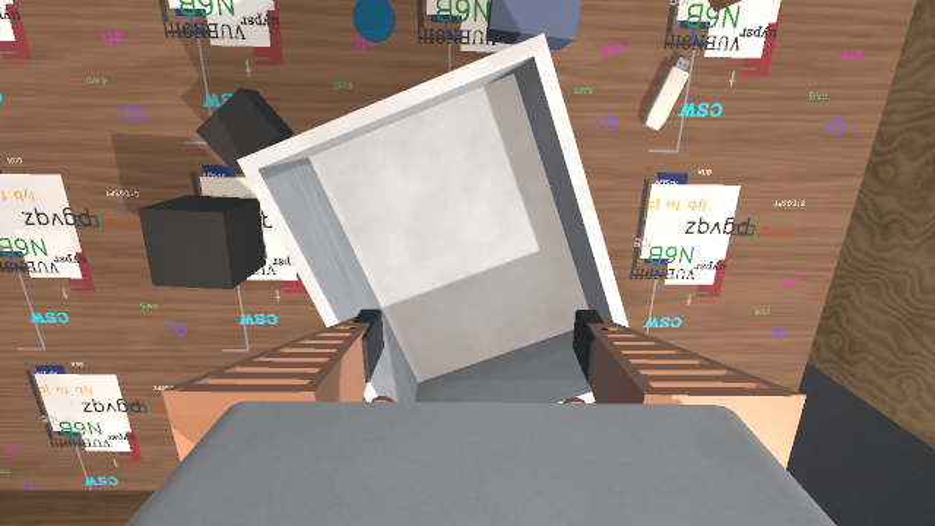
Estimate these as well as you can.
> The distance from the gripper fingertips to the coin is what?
The coin is 22.0 cm away.
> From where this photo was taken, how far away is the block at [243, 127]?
Maybe 25.8 cm.
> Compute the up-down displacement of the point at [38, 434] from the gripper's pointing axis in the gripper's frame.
Move 18.3 cm down.
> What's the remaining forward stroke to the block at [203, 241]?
Looks like 12.1 cm.
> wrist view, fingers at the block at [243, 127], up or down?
Needs to go up.
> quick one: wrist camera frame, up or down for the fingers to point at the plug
Go up to aim at the plug.
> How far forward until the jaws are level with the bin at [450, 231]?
17.2 cm in the pointing direction.
